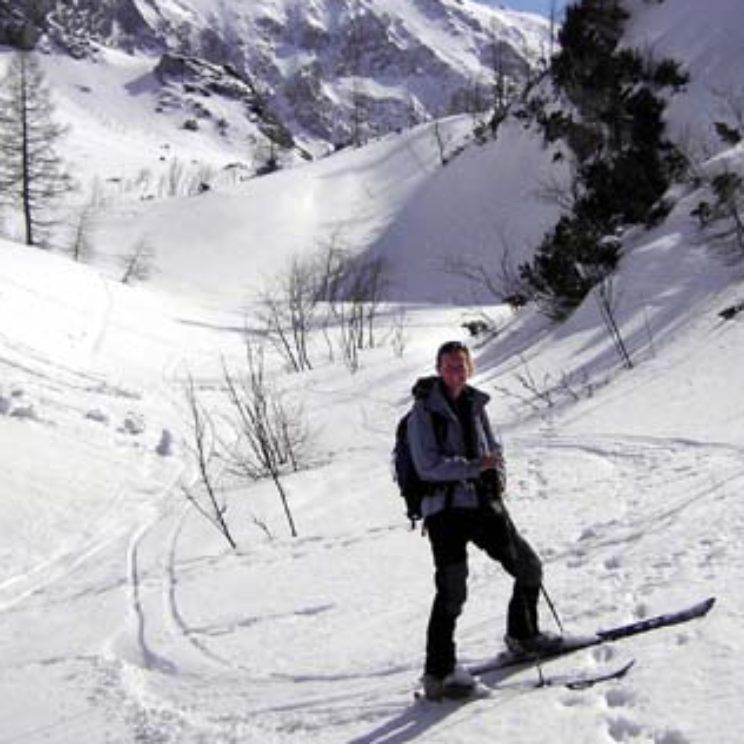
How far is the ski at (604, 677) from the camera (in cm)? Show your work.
Edge pixels: (564, 687), (635, 664)
Real size ~ 35.3 cm
Apparent size = sqrt((635 - 564)**2 + (687 - 664)**2) = 75 px
Focal length ~ 850 px
Distance = focal length * real size / apparent size = 850 * 35.3 / 75 = 400.1 cm
